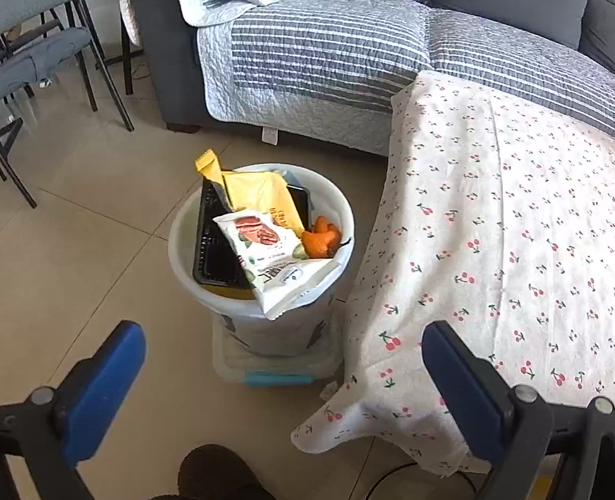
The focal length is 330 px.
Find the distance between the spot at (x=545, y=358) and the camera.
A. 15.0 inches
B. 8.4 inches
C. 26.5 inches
B
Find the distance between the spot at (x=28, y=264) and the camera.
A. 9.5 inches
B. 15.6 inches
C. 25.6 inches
C
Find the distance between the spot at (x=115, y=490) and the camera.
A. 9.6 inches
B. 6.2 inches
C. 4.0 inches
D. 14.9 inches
D
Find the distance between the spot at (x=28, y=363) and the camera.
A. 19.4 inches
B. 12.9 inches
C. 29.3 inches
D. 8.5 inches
A
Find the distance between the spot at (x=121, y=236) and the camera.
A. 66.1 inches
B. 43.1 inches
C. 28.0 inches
C
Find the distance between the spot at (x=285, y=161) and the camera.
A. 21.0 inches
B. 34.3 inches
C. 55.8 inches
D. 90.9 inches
B
